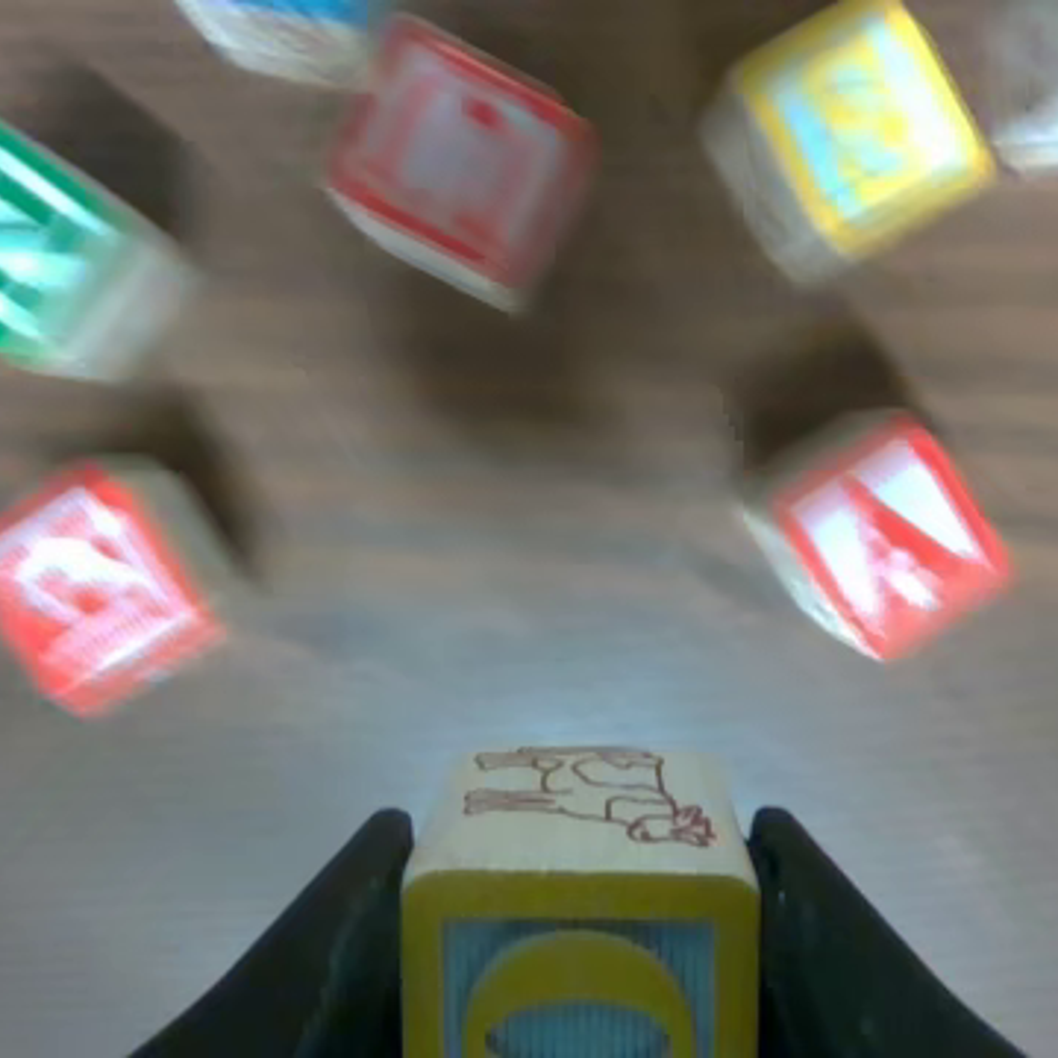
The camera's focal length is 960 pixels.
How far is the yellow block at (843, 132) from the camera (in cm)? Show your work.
Physical span ≈ 3.0 cm
Endpoints: (782, 167), (946, 76)
Span in pixels = sqrt((946 - 782)^2 + (167 - 76)^2) = 188 px
Depth = focal length * physical span / span in pixels = 960 * 3.0 / 188 = 15.3 cm
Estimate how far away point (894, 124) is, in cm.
15.3
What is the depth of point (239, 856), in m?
0.190
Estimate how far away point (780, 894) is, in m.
0.075
